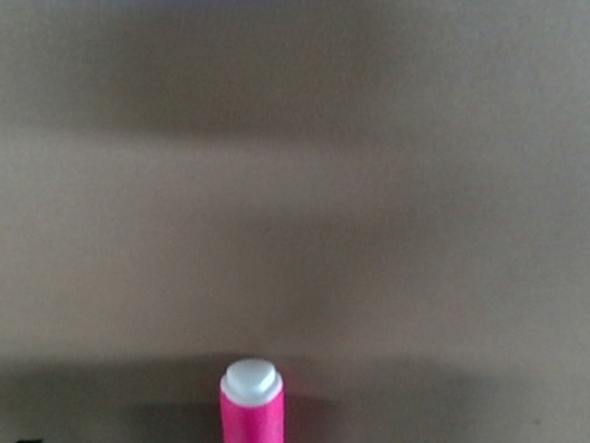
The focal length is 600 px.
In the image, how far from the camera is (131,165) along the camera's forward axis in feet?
0.443

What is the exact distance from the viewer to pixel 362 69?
0.130 m

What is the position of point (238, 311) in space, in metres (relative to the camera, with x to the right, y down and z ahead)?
(-0.014, 0.022, 0.148)

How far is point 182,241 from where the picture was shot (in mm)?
142

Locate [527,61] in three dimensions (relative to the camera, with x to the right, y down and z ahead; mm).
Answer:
(50, -34, 131)

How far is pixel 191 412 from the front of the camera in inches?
6.22

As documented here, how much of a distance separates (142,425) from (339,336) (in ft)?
0.193

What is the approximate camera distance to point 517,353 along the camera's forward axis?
155mm

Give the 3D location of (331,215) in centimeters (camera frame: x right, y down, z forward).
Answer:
(0.8, -0.1, 14.1)

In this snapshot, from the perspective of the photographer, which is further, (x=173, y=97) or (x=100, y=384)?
(x=100, y=384)

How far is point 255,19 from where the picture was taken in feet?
0.414

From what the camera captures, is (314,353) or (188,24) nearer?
(188,24)

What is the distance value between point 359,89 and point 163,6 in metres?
0.045

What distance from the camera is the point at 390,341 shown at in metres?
0.153

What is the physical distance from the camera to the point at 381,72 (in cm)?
13.1

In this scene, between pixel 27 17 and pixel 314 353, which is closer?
pixel 27 17

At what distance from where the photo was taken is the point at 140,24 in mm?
125

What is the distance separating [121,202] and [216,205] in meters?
0.022

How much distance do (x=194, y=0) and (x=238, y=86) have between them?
0.064 feet

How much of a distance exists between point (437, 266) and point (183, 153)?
0.066 meters
